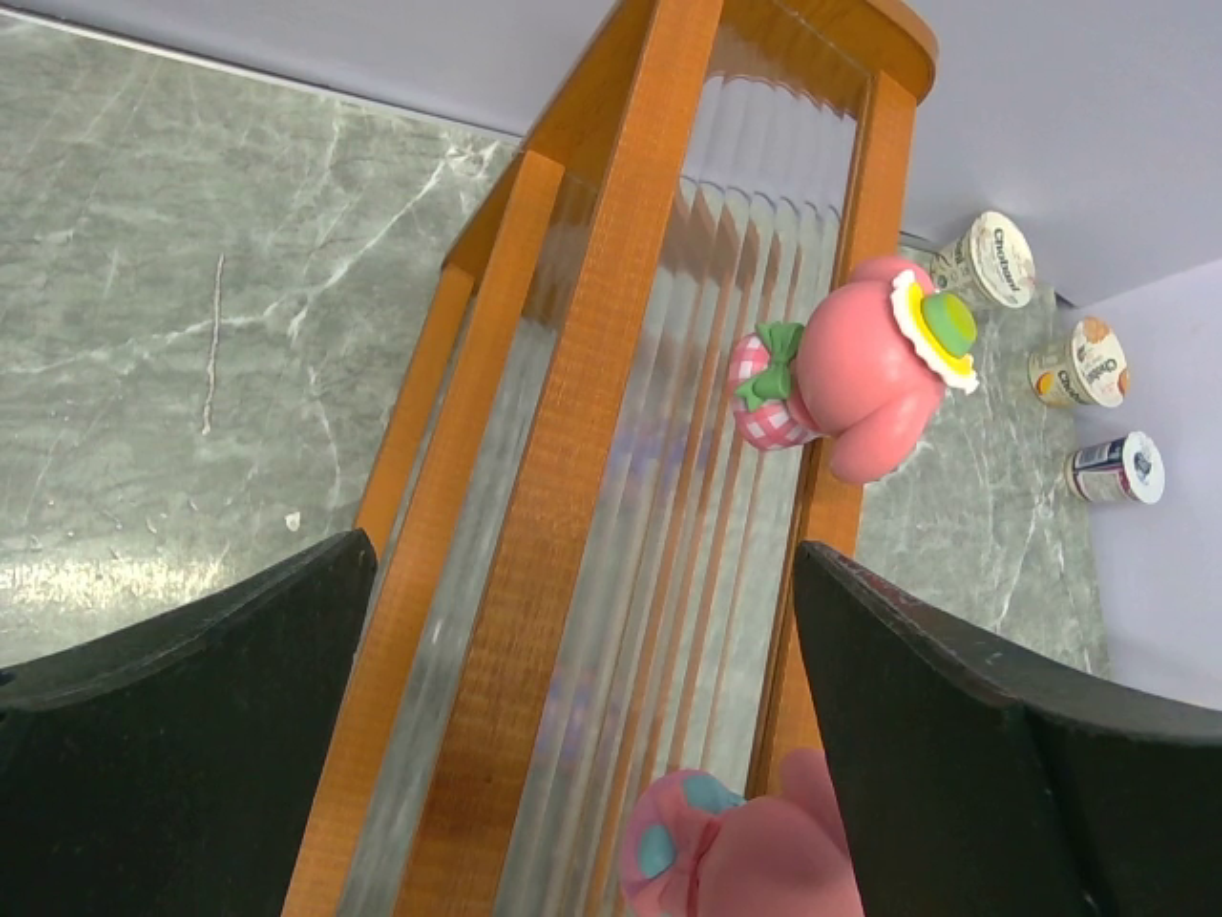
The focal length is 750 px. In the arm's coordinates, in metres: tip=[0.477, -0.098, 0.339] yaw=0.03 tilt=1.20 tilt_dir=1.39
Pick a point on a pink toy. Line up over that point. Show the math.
Pink toy: at (860, 377)
Spot straight below the gripper: (526, 566)
Offset right in the picture: about 0.064 m
Offset up in the picture: about 0.045 m
Picture right, in the arm's axes = (cos(yaw), sin(yaw)) = (cos(0.03), sin(0.03)) = (1.000, 0.030)
Picture up, in the arm's axes = (-sin(yaw), cos(yaw)) = (-0.030, 1.000)
Move = offset right * picture right + offset up * picture up = 0.064 * (1.000, 0.030) + 0.045 * (-0.030, 1.000) = (0.063, 0.047) m
Target = tip + move = (0.477, -0.098) + (0.063, 0.047) = (0.540, -0.051) m
Distance to move = sqrt(0.063^2 + 0.047^2) = 0.079 m
Lined up already (within 0.02 m)? 0.079 >= 0.02, so no
